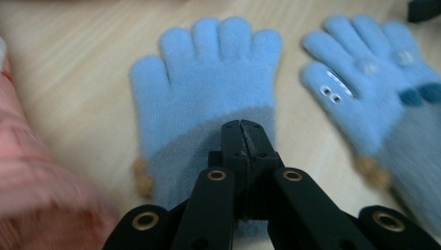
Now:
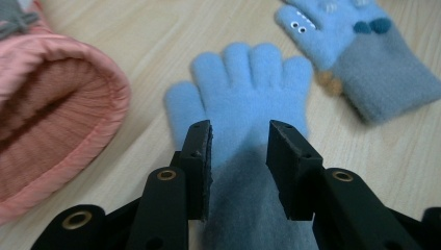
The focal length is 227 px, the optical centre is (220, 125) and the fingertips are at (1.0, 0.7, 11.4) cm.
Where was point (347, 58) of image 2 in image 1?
[397, 144]
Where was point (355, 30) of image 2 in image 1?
[402, 101]
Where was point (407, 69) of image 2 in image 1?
out of view
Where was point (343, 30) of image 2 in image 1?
[388, 100]
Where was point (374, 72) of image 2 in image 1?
[434, 166]
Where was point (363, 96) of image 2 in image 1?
[423, 202]
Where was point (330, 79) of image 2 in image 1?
[374, 169]
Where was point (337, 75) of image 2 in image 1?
[384, 166]
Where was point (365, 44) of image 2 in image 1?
[417, 121]
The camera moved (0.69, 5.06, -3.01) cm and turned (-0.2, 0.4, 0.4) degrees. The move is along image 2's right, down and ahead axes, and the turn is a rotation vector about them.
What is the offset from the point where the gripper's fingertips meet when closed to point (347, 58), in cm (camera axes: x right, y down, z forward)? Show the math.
In image 1: (397, 144)
Lens distortion: small
Corrected for the turn = (397, 144) rotated by (0.2, -0.4, -0.4) degrees = (395, 142)
Shift in y = 142 - 58 = 84 px
Pixels from centre = 142 - 125 = 17 px
Depth = (focal length · move down - pixels from centre · move ahead) / shift = (227 · 5.06 - 17 · (-3.01)) / 84 = (1148.62 - (-51.17)) / 84 = 1199.79 / 84 = 14.3 cm
Right of the camera = (x - centre x) · depth / focal length = (347 - 220) · 14.3 / 227 = 8.0 cm
Down from the camera = (y - centre y) · depth / focal length = (58 - 125) · 14.3 / 227 = -4.2 cm
Offset = (right, down, depth) - fingertips = (8.0, -4.2, 14.3) - (1.0, 0.7, 11.4) = (7.0, -4.9, 2.9) cm
Between the fingers? no
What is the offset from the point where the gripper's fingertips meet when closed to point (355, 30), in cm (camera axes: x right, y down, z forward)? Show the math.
In image 1: (402, 101)
Lens distortion: small
Corrected for the turn = (402, 101) rotated by (0.2, -0.4, -0.4) degrees = (399, 99)
Shift in y = 99 - 30 = 69 px
Pixels from centre = 99 - 125 = -26 px
Depth = (focal length · move down - pixels from centre · move ahead) / shift = (227 · 5.06 - (-26) · (-3.01)) / 69 = (1148.62 - 78.26) / 69 = 1070.36 / 69 = 15.5 cm
Right of the camera = (x - centre x) · depth / focal length = (355 - 220) · 15.5 / 227 = 9.2 cm
Down from the camera = (y - centre y) · depth / focal length = (30 - 125) · 15.5 / 227 = -6.5 cm
Offset = (right, down, depth) - fingertips = (9.2, -6.5, 15.5) - (1.0, 0.7, 11.4) = (8.2, -7.2, 4.1) cm
Between the fingers? no
